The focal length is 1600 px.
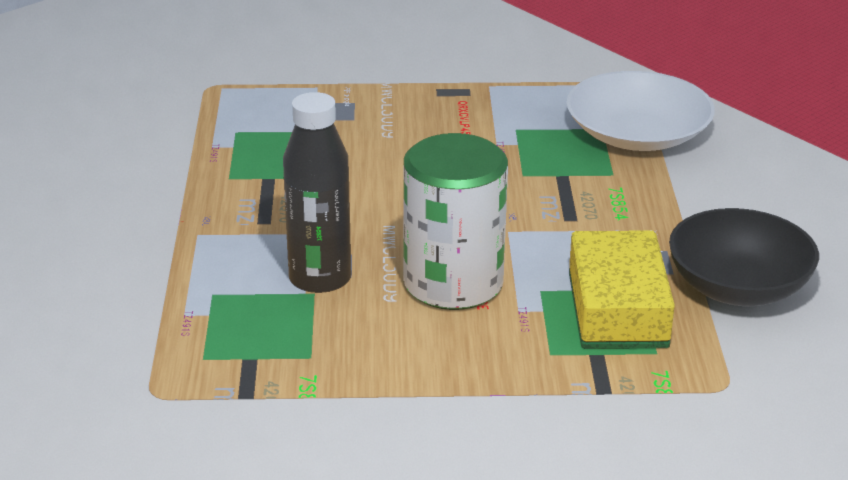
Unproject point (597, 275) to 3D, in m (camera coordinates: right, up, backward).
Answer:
(0.123, -0.025, -1.132)

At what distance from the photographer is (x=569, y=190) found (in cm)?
130.0

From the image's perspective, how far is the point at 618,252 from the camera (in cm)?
115.6

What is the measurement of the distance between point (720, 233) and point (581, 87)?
237 mm

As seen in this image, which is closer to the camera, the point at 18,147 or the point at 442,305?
the point at 442,305

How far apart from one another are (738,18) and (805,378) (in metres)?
2.494

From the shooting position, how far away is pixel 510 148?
1356 mm

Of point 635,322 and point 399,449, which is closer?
point 399,449

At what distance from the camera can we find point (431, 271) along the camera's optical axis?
1142 millimetres

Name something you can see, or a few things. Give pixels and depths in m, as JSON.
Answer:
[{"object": "bowl", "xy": [640, 109], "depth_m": 1.406}]

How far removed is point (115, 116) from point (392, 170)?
0.855 ft

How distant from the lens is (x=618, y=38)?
340.2 centimetres

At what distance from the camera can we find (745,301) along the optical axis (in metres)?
1.137

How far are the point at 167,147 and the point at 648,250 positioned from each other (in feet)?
1.434

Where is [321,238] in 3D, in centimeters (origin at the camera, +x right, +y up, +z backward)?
(-7.4, 0.1, -115.2)

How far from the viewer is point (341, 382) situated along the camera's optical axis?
1.090m

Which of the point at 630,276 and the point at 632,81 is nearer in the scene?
the point at 630,276

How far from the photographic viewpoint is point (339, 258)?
1.169 m
